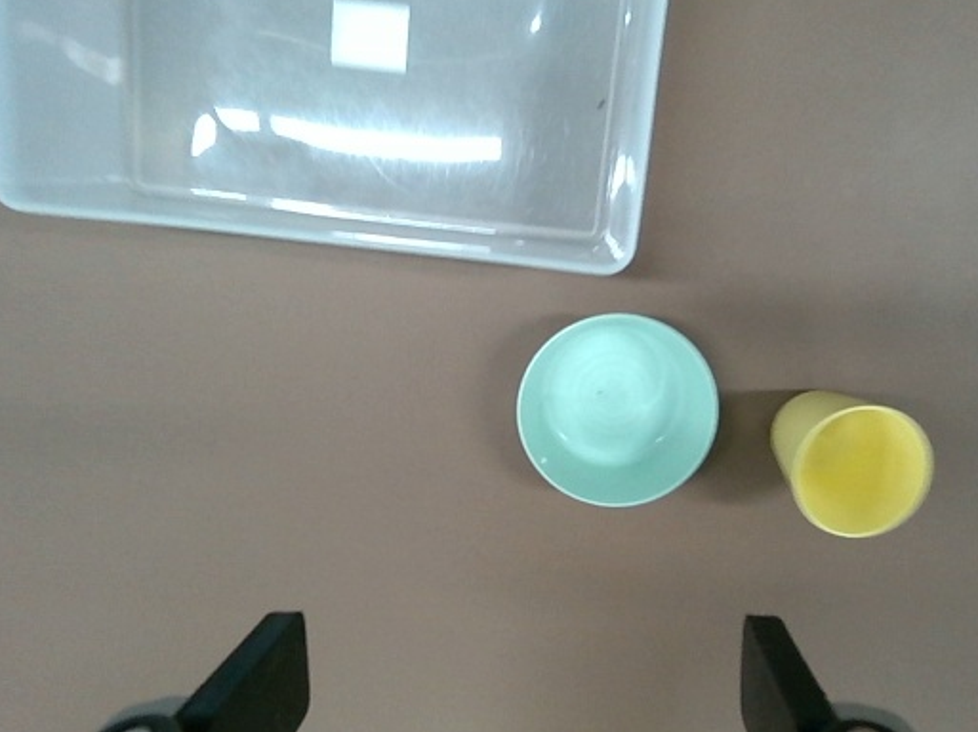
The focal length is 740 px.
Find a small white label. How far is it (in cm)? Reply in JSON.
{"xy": [366, 29], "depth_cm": 43.2}
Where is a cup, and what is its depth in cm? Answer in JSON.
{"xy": [855, 458], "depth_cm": 46.9}
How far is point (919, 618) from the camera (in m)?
0.520
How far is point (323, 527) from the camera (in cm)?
50.2
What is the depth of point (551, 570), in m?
0.510
